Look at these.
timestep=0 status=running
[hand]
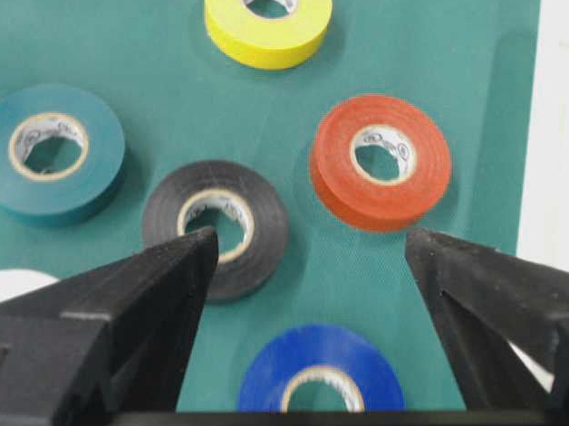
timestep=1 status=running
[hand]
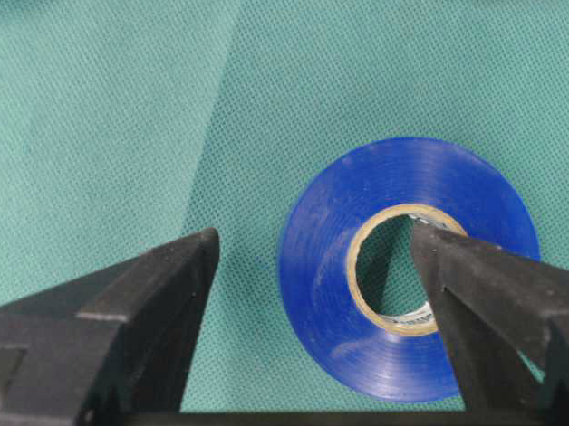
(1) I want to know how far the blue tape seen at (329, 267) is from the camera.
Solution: 16.4 cm.
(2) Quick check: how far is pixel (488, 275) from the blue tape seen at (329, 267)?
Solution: 6.2 cm.
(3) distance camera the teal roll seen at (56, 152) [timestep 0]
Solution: 30.6 cm.
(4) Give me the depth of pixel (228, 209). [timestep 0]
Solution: 29.9 cm.
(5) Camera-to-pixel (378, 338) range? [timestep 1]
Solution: 16.5 cm.
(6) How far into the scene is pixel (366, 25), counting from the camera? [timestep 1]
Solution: 18.5 cm.
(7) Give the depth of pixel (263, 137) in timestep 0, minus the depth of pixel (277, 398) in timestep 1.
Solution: 14.8 cm.
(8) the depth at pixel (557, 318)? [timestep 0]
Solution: 8.5 cm.
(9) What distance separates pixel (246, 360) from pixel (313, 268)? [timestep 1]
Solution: 3.9 cm.
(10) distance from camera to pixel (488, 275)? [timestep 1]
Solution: 10.7 cm.
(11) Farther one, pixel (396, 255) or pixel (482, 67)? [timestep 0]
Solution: Pixel (482, 67).
